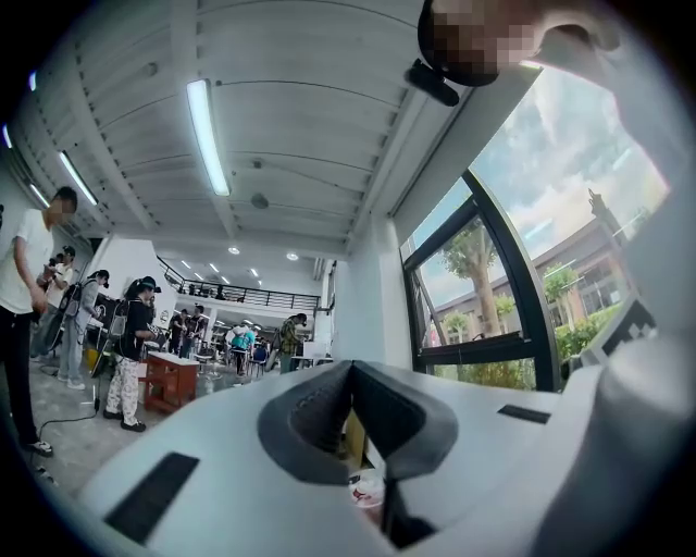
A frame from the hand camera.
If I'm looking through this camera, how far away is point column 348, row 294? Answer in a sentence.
The photo places point column 348, row 294 at a depth of 2.49 m.
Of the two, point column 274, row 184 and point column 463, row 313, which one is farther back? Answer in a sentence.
In terms of distance to the camera, between point column 274, row 184 and point column 463, row 313 the larger belongs to point column 274, row 184.
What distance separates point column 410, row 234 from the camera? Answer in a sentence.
Point column 410, row 234 lies at roughly 1.41 m from the camera.
